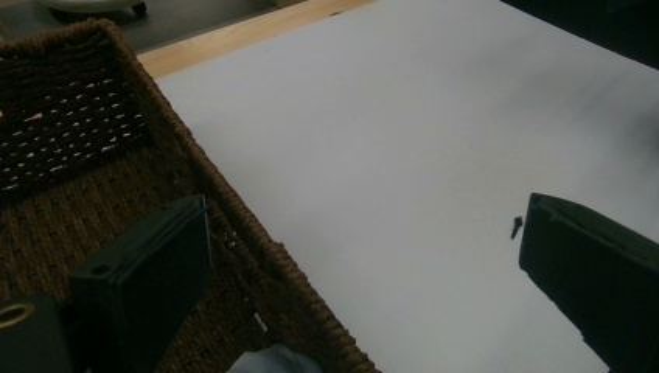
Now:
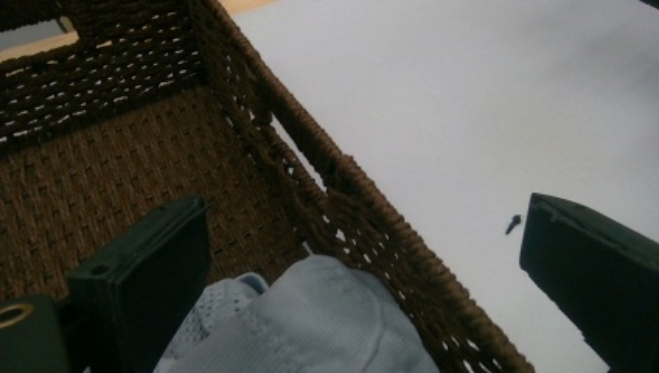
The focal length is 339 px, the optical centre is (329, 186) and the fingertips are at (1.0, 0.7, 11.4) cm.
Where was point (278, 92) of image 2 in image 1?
[207, 173]
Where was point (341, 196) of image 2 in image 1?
[275, 283]
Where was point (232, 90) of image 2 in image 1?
[171, 159]
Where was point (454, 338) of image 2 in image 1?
out of view
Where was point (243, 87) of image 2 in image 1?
[178, 159]
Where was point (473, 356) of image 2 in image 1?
out of view
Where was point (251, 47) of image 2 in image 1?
[181, 123]
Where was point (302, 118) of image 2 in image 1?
[230, 202]
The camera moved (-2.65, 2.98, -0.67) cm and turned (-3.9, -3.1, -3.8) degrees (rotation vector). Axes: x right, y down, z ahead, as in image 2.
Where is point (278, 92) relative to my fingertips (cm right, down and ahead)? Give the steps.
Same point in image 1: (207, 173)
Lens distortion: small
Without the rotation = (207, 173) rotated by (3.9, 3.1, 3.8) degrees = (229, 143)
Shift in y = 143 - 92 = 51 px
Pixels from centre = 143 - 186 = -43 px
Depth = (focal length × move down - pixels from centre × move ahead) / shift = (339 × 2.98 - (-43) × (-0.67)) / 51 = (1010.22 - 28.81) / 51 = 981.41 / 51 = 19.2 cm
Right of the camera = (x - centre x) × depth / focal length = (278 - 329) × 19.2 / 339 = -2.9 cm
Down from the camera = (y - centre y) × depth / focal length = (92 - 186) × 19.2 / 339 = -5.3 cm
From the fingertips = (right, down, depth) - fingertips = (-2.9, -5.3, 19.2) - (1.0, 0.7, 11.4) = (-3.9, -6.0, 7.8) cm
Between the fingers? no
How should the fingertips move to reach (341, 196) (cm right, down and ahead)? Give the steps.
Same point in image 1: (275, 283)
Lens distortion: small
Without the rotation = (275, 283) rotated by (3.9, 3.1, 3.8) degrees = (289, 255)
Shift in y = 255 - 196 = 59 px
Pixels from centre = 255 - 186 = 69 px
Depth = (focal length × move down - pixels from centre × move ahead) / shift = (339 × 2.98 - 69 × (-0.67)) / 59 = (1010.22 - (-46.23)) / 59 = 1056.45 / 59 = 17.9 cm
Right of the camera = (x - centre x) × depth / focal length = (341 - 329) × 17.9 / 339 = 0.6 cm
Down from the camera = (y - centre y) × depth / focal length = (196 - 186) × 17.9 / 339 = 0.5 cm
From the fingertips = (right, down, depth) - fingertips = (0.6, 0.5, 17.9) - (1.0, 0.7, 11.4) = (-0.4, -0.2, 6.5) cm
Between the fingers? no
